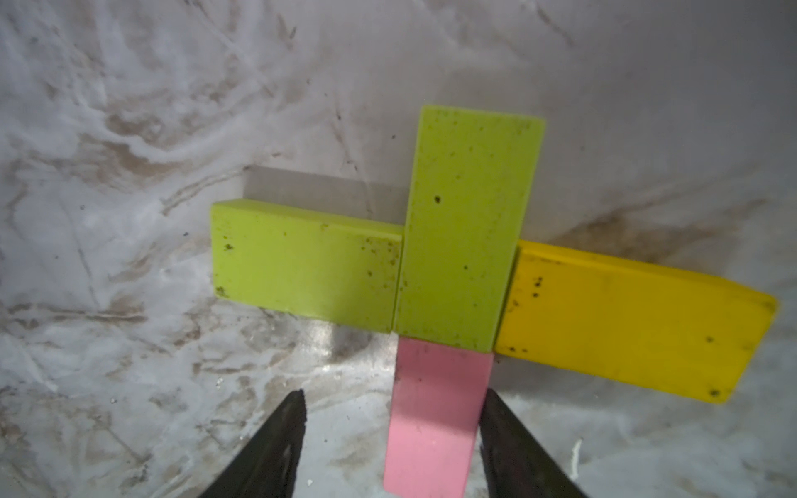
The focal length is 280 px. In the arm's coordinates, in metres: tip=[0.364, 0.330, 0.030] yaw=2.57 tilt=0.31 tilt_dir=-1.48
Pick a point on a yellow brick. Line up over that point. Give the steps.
Yellow brick: at (625, 318)
Going straight down, the gripper lands at: (394, 405)
Offset right in the image ≈ 0.061 m
Offset up in the image ≈ 0.038 m
Image right, in the arm's axes = (cos(yaw), sin(yaw)) = (cos(2.57), sin(2.57)) = (-0.841, 0.541)
Image up, in the arm's axes = (-sin(yaw), cos(yaw)) = (-0.541, -0.841)
Move = offset right × image right + offset up × image up = 0.061 × (-0.841, 0.541) + 0.038 × (-0.541, -0.841) = (-0.072, 0.001) m
Target = tip + move = (0.364, 0.330) + (-0.072, 0.001) = (0.292, 0.331) m
Length of the move = √((-0.072)² + 0.001²) = 0.072 m
Already lined up (within 0.02 m)? 0.072 ≥ 0.02, so no
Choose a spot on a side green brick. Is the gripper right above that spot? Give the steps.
Side green brick: at (306, 266)
Going straight down, the gripper lands at: (394, 405)
Offset right in the image ≈ -0.026 m
Offset up in the image ≈ 0.046 m
Image right, in the arm's axes = (cos(yaw), sin(yaw)) = (cos(2.57), sin(2.57)) = (-0.841, 0.541)
Image up, in the arm's axes = (-sin(yaw), cos(yaw)) = (-0.541, -0.841)
Move = offset right × image right + offset up × image up = -0.026 × (-0.841, 0.541) + 0.046 × (-0.541, -0.841) = (-0.003, -0.053) m
Target = tip + move = (0.364, 0.330) + (-0.003, -0.053) = (0.361, 0.277) m
Length of the move = √((-0.003)² + (-0.053)²) = 0.053 m
Lined up (within 0.02 m)? 0.053 ≥ 0.02, so no
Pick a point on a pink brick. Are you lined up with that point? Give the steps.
Pink brick: at (434, 413)
Going straight down, the gripper lands at: (394, 405)
Offset right in the image ≈ 0.013 m
Offset up in the image ≈ 0.004 m
Image right, in the arm's axes = (cos(yaw), sin(yaw)) = (cos(2.57), sin(2.57)) = (-0.841, 0.541)
Image up, in the arm's axes = (-sin(yaw), cos(yaw)) = (-0.541, -0.841)
Move = offset right × image right + offset up × image up = 0.013 × (-0.841, 0.541) + 0.004 × (-0.541, -0.841) = (-0.013, 0.004) m
Target = tip + move = (0.364, 0.330) + (-0.013, 0.004) = (0.351, 0.334) m
Length of the move = √((-0.013)² + 0.004²) = 0.014 m
Lined up (within 0.02 m)? 0.014 < 0.02, so yes
